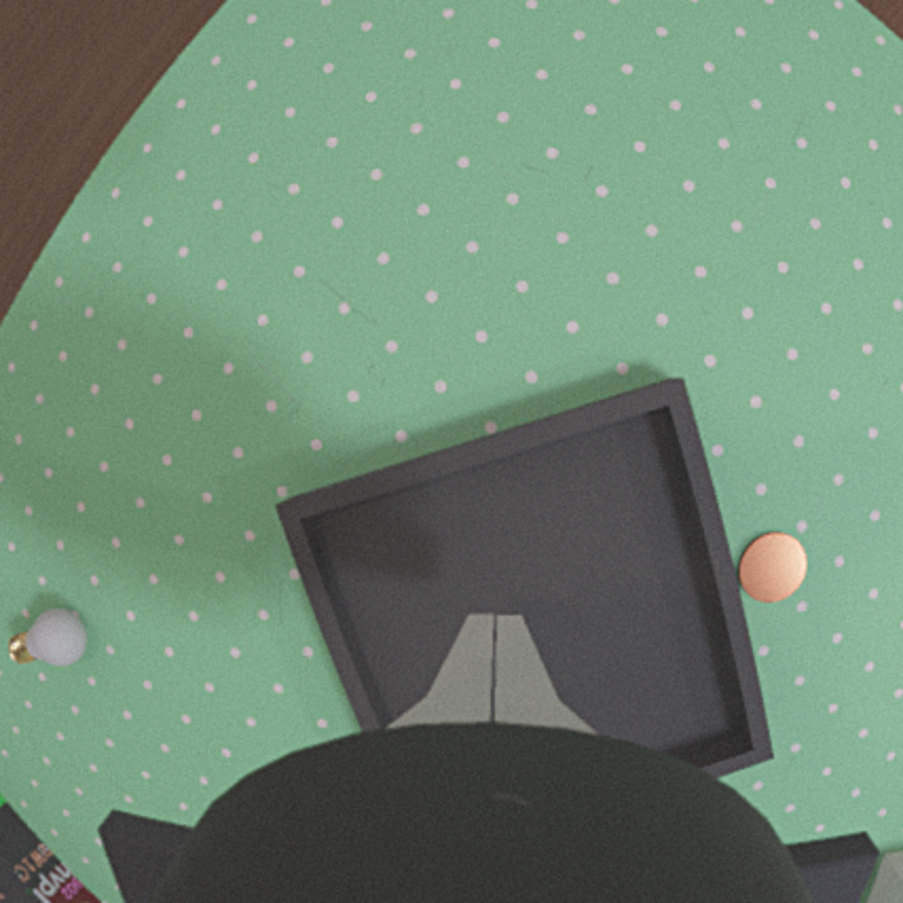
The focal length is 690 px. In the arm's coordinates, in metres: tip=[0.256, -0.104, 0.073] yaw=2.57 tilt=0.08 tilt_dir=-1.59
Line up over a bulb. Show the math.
Bulb: at (49, 639)
Spot straight below the gripper: (501, 592)
Offset right in the image: about -0.158 m
Offset up in the image: about -0.028 m
Image right, in the arm's axes = (cos(yaw), sin(yaw)) = (cos(2.57), sin(2.57)) = (-0.841, 0.541)
Image up, in the arm's axes = (-sin(yaw), cos(yaw)) = (-0.541, -0.841)
Move = offset right * image right + offset up * image up = -0.158 * (-0.841, 0.541) + (-0.028) * (-0.541, -0.841) = (0.148, -0.062) m
New position = tip + move = (0.256, -0.104) + (0.148, -0.062) = (0.404, -0.166) m
Length of the move = sqrt(0.148^2 + (-0.062)^2) = 0.160 m
Lined up already (within 0.02 m)? 0.160 >= 0.02, so no
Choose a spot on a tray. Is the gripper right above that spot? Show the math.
Tray: at (553, 557)
Spot straight below the gripper: (501, 592)
Offset right in the image: about 0.016 m
Offset up in the image: about 0.013 m
Image right, in the arm's axes = (cos(yaw), sin(yaw)) = (cos(2.57), sin(2.57)) = (-0.841, 0.541)
Image up, in the arm's axes = (-sin(yaw), cos(yaw)) = (-0.541, -0.841)
Move = offset right * image right + offset up * image up = 0.016 * (-0.841, 0.541) + 0.013 * (-0.541, -0.841) = (-0.020, -0.002) m
New position = tip + move = (0.256, -0.104) + (-0.020, -0.002) = (0.236, -0.106) m
Length of the move = sqrt((-0.020)^2 + (-0.002)^2) = 0.02010 m
Lined up (within 0.02 m)? 0.02010 >= 0.02, so no
